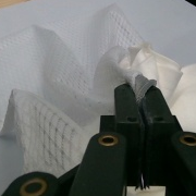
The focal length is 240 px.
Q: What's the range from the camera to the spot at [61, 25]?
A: 35.5 centimeters.
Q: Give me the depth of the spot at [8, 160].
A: 22.0 centimeters.
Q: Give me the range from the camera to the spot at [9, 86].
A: 27.3 centimeters.
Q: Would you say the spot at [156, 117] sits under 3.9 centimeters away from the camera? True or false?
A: False.
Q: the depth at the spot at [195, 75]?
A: 16.9 centimeters.
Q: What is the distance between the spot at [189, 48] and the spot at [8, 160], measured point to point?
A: 29.4 centimeters.
